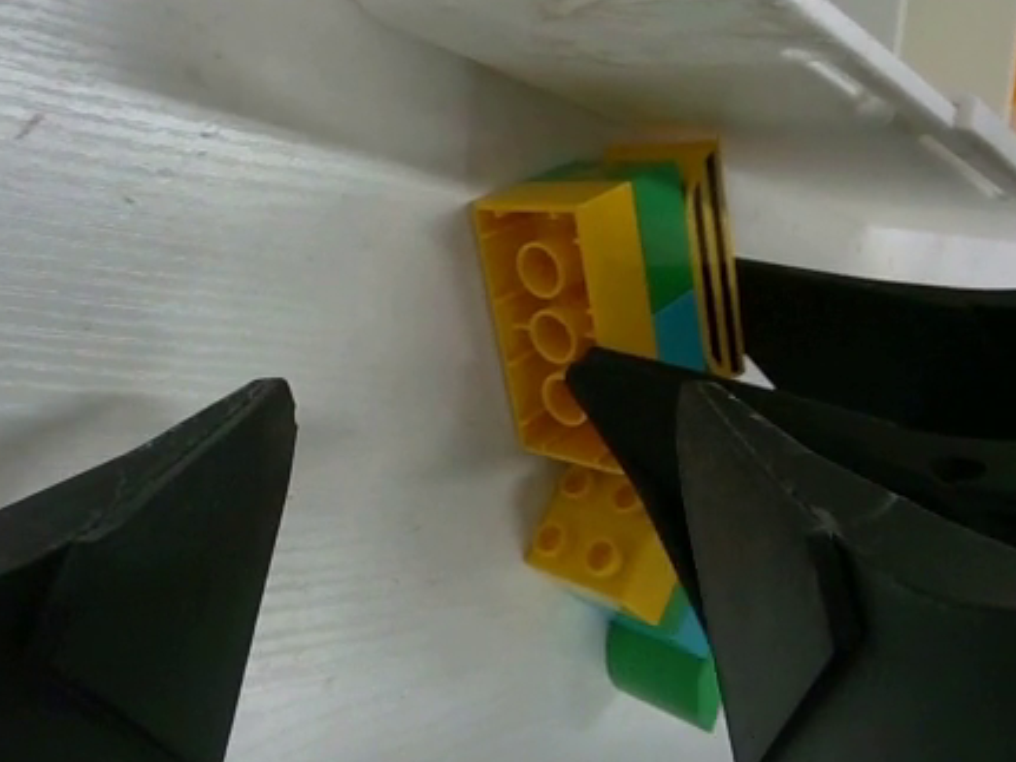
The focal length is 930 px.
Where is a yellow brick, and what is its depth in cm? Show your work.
Position in the image: (562, 251)
Opposite edges: (498, 337), (650, 313)
Apparent size = sqrt((650 - 498)^2 + (337 - 313)^2) = 154 px
Actual size ≈ 3.6 cm
Distance from the camera = focal length * actual size / apparent size = 930 * 3.6 / 154 = 21.7 cm
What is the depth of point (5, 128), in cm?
13.8
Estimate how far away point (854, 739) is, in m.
0.076
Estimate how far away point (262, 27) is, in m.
0.167
